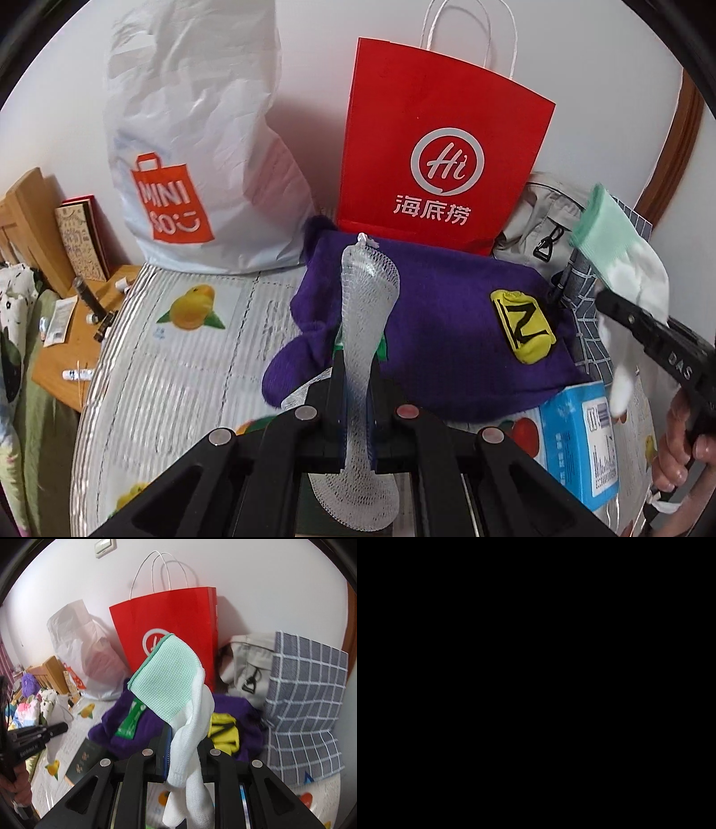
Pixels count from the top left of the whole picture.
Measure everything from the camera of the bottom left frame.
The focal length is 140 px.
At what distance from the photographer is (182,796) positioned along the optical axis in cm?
6.9

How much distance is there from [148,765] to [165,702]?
0.146ft

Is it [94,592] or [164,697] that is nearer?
[164,697]

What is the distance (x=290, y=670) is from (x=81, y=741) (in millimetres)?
527

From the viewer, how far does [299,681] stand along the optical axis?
0.18 m

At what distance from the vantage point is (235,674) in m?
0.30

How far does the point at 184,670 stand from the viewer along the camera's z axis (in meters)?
0.09

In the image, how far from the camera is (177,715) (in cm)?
9.8

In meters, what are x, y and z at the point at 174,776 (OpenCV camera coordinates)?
(-0.004, 0.049, 0.067)

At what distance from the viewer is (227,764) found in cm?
6.6

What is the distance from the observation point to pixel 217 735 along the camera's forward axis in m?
0.26

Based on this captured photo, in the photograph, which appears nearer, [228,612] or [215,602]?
[215,602]

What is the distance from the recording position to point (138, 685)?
0.09 m

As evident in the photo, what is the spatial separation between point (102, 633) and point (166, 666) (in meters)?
0.40

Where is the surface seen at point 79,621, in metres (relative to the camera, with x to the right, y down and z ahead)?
(-0.247, -0.167, 0.233)

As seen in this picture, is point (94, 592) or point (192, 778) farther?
point (94, 592)

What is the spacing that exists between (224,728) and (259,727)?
7.2 centimetres
